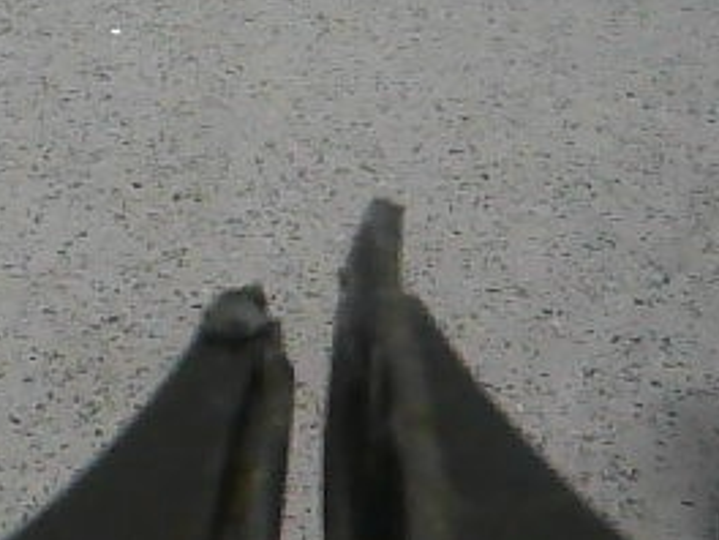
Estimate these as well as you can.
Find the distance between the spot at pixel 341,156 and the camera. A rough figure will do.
Close to 0.46 meters.

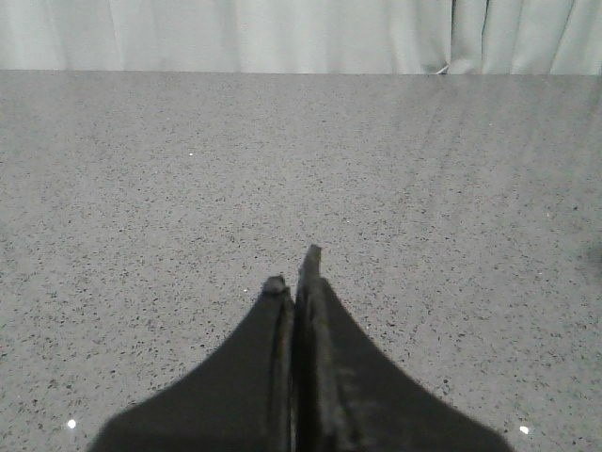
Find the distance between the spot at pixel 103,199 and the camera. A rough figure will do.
Close to 0.44 meters.

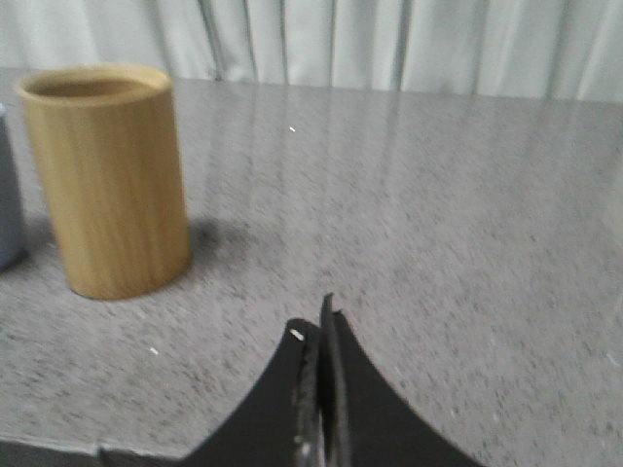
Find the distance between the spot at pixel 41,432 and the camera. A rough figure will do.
Close to 0.22 meters.

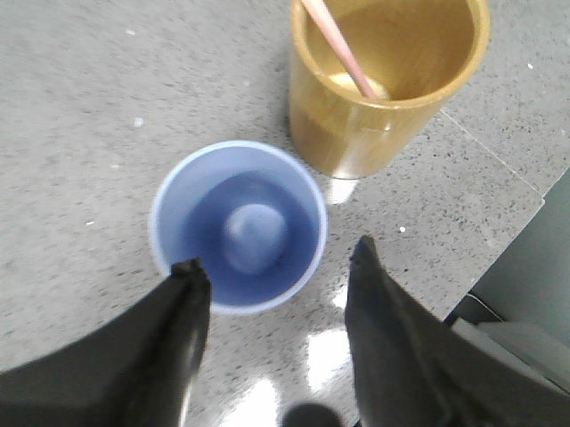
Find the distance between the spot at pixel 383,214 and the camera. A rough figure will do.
Close to 0.30 meters.

